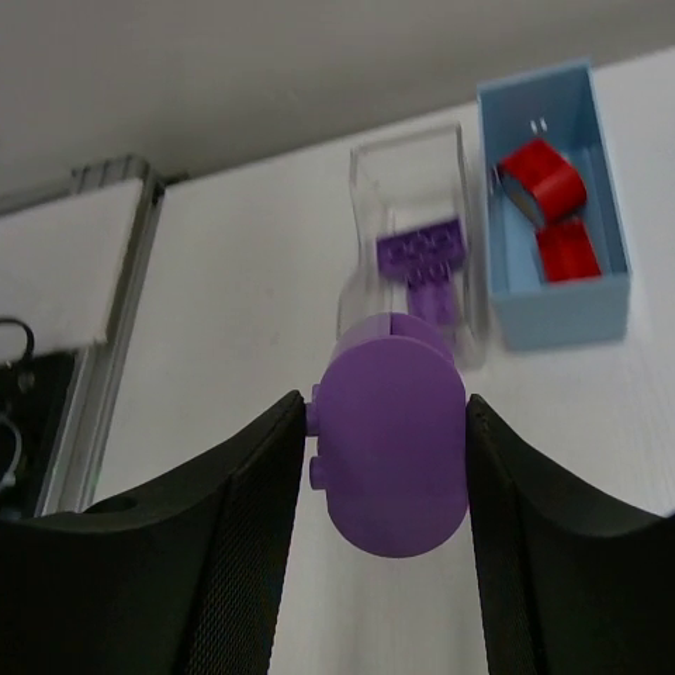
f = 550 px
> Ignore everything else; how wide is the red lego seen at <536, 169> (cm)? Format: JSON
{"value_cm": 4.5}
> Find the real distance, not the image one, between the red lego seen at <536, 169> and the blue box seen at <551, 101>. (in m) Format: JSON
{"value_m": 0.053}
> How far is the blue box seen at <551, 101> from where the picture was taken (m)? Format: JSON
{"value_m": 0.373}
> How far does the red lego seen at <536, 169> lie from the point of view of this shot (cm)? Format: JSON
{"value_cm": 36.2}
